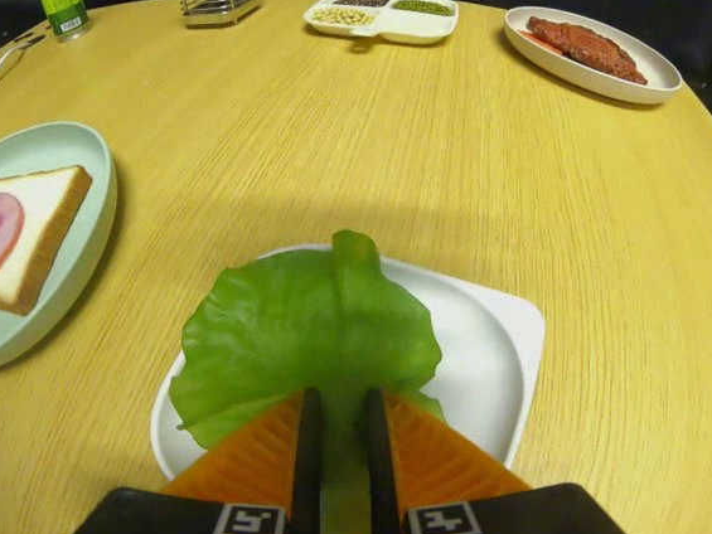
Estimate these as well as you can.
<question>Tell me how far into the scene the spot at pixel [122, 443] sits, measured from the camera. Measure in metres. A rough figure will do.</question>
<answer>0.15 m</answer>
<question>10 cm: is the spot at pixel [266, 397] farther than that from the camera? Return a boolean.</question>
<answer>True</answer>
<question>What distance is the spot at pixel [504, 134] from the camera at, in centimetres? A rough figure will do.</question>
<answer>26 cm</answer>
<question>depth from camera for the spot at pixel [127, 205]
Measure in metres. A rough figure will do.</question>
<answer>0.24 m</answer>
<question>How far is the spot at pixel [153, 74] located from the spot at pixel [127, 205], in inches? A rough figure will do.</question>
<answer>8 in</answer>
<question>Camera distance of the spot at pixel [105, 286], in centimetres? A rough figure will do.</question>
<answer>20 cm</answer>
